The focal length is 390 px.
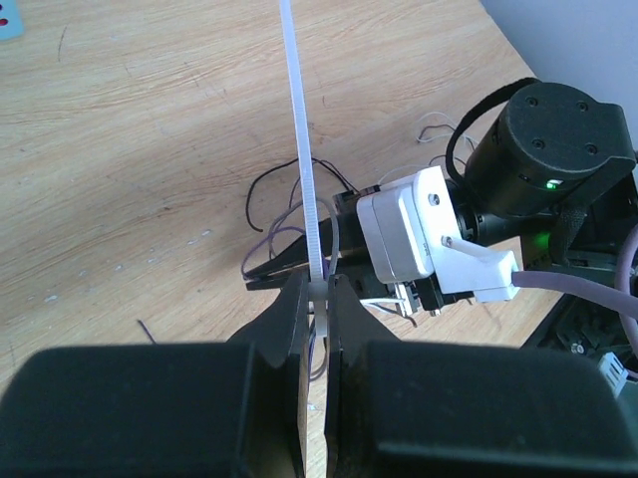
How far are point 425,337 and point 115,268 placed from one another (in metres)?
0.308

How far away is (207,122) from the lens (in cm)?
40.1

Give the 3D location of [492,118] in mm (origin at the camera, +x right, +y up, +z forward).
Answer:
(257, 181, 574)

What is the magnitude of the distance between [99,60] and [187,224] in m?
0.189

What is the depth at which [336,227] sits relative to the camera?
0.762 feet

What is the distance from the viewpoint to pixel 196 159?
1.259 feet

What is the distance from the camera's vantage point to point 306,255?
265 millimetres

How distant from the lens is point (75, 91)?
1.182ft

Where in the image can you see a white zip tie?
[297,119]

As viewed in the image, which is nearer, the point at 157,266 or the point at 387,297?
the point at 387,297

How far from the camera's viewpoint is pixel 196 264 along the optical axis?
1.153ft

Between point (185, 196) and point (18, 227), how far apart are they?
0.435 ft

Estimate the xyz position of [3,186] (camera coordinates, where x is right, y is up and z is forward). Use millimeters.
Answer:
(-257, 43, 314)

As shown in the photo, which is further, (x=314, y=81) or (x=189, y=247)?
(x=314, y=81)

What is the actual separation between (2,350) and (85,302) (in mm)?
60

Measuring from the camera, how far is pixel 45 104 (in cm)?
34.7

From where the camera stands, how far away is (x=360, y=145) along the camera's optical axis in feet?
1.529

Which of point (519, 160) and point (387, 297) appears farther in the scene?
point (387, 297)
